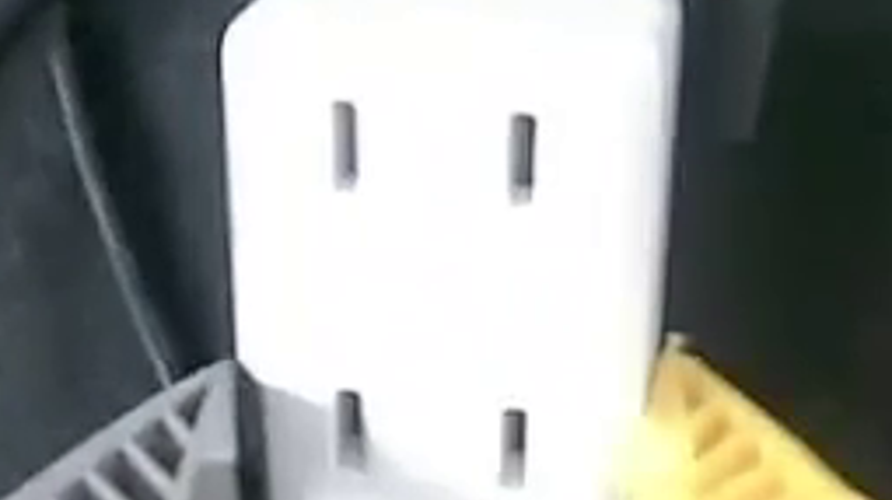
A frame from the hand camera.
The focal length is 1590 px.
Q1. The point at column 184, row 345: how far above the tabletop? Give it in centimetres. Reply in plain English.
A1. It's 0.0 centimetres up.

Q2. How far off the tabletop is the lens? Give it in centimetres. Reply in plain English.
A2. The camera is at 13.0 centimetres.

